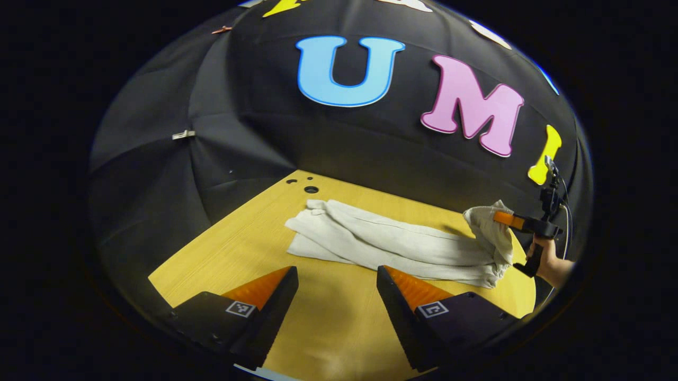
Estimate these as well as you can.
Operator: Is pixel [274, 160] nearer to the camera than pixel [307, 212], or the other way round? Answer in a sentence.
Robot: I'd say pixel [307, 212].
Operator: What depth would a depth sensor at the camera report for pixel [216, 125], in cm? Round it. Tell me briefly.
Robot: Roughly 51 centimeters.
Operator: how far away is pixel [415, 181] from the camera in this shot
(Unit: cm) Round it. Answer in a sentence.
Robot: It's roughly 56 centimeters from the lens.
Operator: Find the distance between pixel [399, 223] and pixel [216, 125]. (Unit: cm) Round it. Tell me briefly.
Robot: Around 80 centimeters.
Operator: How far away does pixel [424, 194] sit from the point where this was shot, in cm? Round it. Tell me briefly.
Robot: Approximately 58 centimeters.
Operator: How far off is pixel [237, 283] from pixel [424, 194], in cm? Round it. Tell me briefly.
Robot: 66 centimeters or so.
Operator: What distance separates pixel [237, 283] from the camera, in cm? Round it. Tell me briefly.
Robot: About 25 centimeters from the camera.
